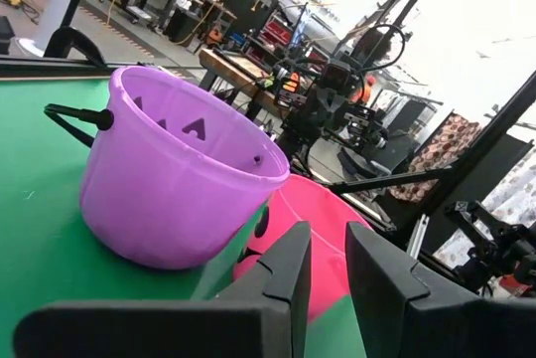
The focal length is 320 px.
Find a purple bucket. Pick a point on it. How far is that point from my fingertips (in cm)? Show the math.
Where the fingertips would meet: at (332, 238), depth ~ 11.0 cm
Purple bucket: at (187, 168), depth ~ 23.2 cm
Forward = object depth - fingertip depth = 23.2 - 11.0 = 12.2 cm
Right of the fingertips ~ -9.4 cm
Down from the fingertips ~ -2.9 cm
Total distance = sqrt(forward**2 + right**2 + down**2) = sqrt(12.2**2 + (-9.4)**2 + (-2.9)**2) = 15.7 cm
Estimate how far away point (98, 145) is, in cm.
25.3
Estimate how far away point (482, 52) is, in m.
4.26
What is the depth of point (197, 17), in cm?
540.4
